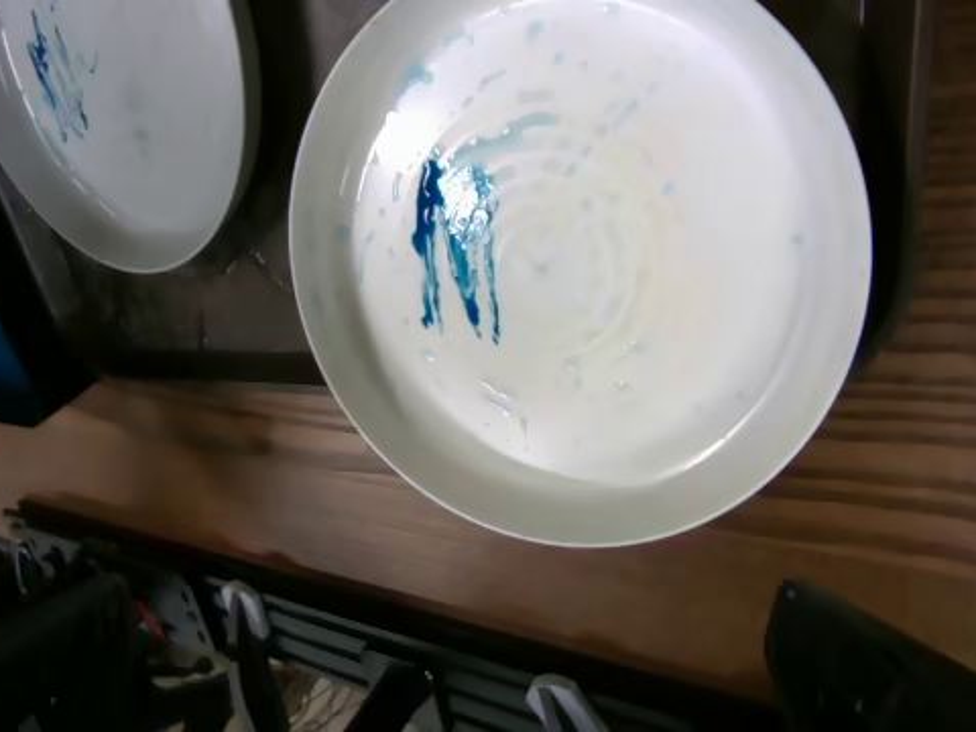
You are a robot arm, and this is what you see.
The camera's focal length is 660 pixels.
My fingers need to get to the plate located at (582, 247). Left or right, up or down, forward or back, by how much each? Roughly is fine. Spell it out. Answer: two inches right / one inch up / five inches forward
